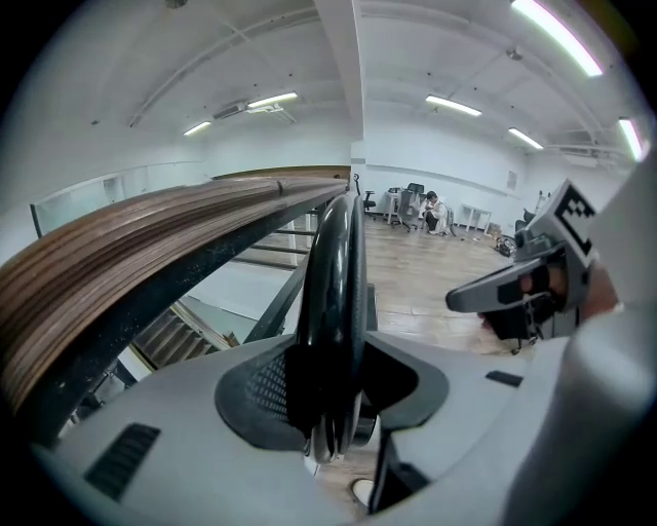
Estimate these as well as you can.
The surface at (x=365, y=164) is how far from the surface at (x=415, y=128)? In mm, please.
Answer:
1723 mm or so.
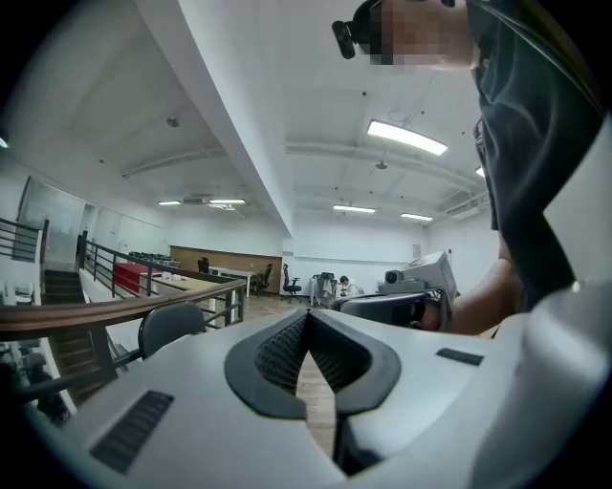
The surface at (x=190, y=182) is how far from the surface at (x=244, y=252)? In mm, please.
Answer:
2969 mm or so.
